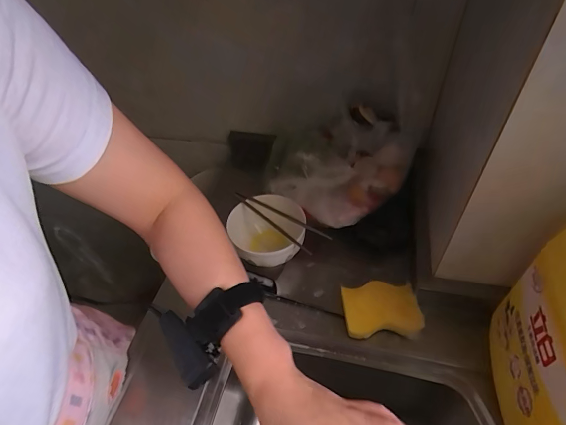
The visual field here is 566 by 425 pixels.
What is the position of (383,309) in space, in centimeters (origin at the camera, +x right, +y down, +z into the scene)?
(13.7, 13.2, 47.0)

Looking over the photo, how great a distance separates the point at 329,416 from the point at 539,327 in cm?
23.6

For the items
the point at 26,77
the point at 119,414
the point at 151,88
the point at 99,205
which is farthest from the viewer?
the point at 151,88

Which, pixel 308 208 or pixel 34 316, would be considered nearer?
pixel 34 316

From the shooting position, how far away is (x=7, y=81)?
0.613 feet

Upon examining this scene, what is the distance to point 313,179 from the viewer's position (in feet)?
1.865

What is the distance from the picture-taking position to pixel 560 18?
0.463 m

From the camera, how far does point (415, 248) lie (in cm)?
56.9

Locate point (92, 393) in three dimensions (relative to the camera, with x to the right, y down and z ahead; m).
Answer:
(-0.210, 0.199, 0.379)

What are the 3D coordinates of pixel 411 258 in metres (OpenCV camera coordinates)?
(0.215, 0.076, 0.575)

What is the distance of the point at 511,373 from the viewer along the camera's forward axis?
14.88 inches

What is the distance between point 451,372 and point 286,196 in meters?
0.350

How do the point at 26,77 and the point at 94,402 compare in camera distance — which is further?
the point at 94,402

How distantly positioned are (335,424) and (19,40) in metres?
0.319

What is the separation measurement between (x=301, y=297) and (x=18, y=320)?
37.9 cm

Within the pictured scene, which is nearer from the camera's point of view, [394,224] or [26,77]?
[26,77]

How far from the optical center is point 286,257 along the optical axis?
0.530 meters

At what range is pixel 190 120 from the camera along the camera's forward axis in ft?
2.798

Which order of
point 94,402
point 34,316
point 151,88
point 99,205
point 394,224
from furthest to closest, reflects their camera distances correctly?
point 151,88 > point 394,224 > point 94,402 > point 99,205 > point 34,316

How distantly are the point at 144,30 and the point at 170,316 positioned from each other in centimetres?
64.3

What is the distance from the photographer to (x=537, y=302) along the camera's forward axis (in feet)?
1.158

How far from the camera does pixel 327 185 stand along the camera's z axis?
1.840ft

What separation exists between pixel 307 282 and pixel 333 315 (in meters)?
0.066
